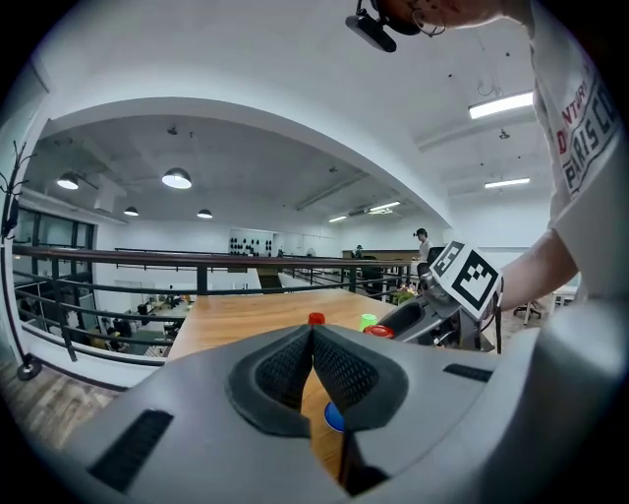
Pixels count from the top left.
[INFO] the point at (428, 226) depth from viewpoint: 429 centimetres
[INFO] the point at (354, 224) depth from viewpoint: 596 centimetres
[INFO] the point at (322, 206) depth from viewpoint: 583 centimetres
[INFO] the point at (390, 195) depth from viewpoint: 464 centimetres
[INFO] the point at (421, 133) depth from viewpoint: 202 centimetres
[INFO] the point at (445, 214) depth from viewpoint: 315 centimetres
